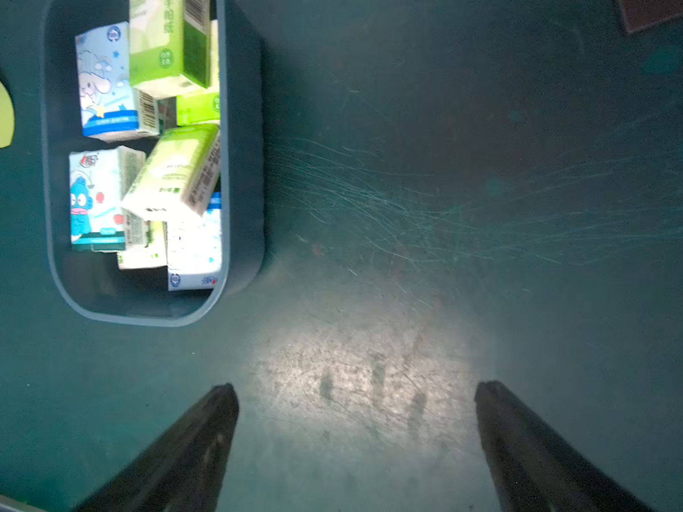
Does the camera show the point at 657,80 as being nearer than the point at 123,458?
Yes

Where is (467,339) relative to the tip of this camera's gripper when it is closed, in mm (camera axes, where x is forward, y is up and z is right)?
(115, -10, 90)

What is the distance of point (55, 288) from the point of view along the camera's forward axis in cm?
32.2

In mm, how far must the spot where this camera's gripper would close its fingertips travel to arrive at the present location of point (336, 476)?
195

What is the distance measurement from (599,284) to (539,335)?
0.05 meters

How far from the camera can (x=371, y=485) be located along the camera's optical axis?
0.24 m

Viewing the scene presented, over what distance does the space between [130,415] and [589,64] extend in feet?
1.57

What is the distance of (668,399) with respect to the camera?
7.14 inches

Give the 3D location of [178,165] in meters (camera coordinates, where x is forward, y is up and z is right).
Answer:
(0.214, 0.063, -0.121)

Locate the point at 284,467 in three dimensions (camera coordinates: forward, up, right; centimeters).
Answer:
(25.9, -17.2, -5.0)

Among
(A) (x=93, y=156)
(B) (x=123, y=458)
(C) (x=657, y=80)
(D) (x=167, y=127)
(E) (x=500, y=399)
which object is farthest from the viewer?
(B) (x=123, y=458)

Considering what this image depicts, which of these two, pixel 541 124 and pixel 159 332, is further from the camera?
pixel 159 332

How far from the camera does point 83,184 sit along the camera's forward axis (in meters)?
0.23

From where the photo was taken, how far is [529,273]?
19.9 centimetres

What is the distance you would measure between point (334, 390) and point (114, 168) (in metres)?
0.24

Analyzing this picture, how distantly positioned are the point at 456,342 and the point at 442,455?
82 millimetres

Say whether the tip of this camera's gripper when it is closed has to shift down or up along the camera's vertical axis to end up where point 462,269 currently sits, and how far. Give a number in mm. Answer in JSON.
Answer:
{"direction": "up", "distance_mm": 38}

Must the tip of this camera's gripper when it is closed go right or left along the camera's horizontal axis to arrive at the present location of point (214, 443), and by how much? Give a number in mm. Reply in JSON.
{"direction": "left", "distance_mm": 41}

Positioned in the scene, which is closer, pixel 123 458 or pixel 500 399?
pixel 500 399

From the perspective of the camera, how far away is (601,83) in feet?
0.59

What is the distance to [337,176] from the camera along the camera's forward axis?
0.23 m

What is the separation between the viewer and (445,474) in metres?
0.22

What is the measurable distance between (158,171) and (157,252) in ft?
0.23

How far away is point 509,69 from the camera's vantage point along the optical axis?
19.4 cm

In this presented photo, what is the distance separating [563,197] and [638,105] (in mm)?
68

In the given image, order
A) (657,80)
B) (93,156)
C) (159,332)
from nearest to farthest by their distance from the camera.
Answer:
1. (657,80)
2. (93,156)
3. (159,332)

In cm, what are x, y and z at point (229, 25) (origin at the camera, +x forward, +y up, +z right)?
(18.5, 14.2, -7.4)
